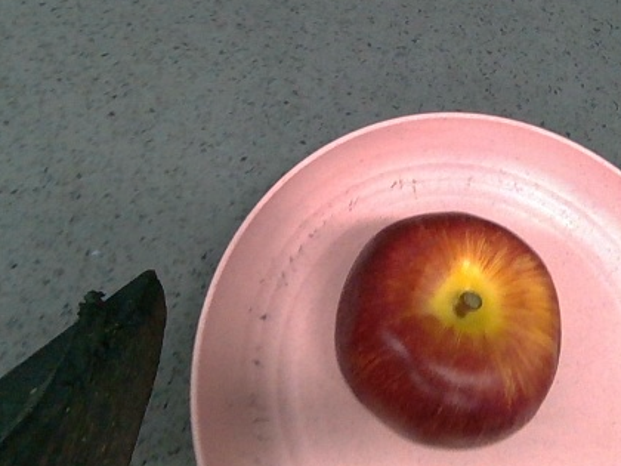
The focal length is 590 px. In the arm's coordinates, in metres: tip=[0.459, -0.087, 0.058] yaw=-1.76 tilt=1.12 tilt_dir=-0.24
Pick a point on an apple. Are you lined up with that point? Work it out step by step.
Apple: pixel (448, 333)
Where the gripper would land if lowered straight down: (328, 452)
Error right in the image ≈ 0.029 m
Error up in the image ≈ 0.022 m
Image right, in the arm's axes = (cos(yaw), sin(yaw)) = (cos(-1.76), sin(-1.76)) = (-0.188, -0.982)
Image up, in the arm's axes = (-sin(yaw), cos(yaw)) = (0.982, -0.188)
Move = error right · image right + error up · image up = 0.029 · (-0.188, -0.982) + 0.022 · (0.982, -0.188) = (0.016, -0.033) m
New position = tip + move = (0.459, -0.087) + (0.016, -0.033) = (0.475, -0.120) m
Distance to move = √(0.016² + (-0.033)²) = 0.037 m
Lined up (within 0.02 m)? 0.037 ≥ 0.02, so no
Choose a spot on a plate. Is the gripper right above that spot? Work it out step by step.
Plate: pixel (294, 456)
Where the gripper would land if lowered straight down: (328, 452)
Error right in the image ≈ -0.012 m
Error up in the image ≈ -0.002 m
Image right, in the arm's axes = (cos(yaw), sin(yaw)) = (cos(-1.76), sin(-1.76)) = (-0.188, -0.982)
Image up, in the arm's axes = (-sin(yaw), cos(yaw)) = (0.982, -0.188)
Move = error right · image right + error up · image up = -0.012 · (-0.188, -0.982) + (-0.002) · (0.982, -0.188) = (0.000, 0.012) m
New position = tip + move = (0.459, -0.087) + (0.000, 0.012) = (0.459, -0.075) m
Distance to move = √(0.000² + 0.012²) = 0.012 m
Lined up (within 0.02 m)? 0.012 < 0.02, so yes
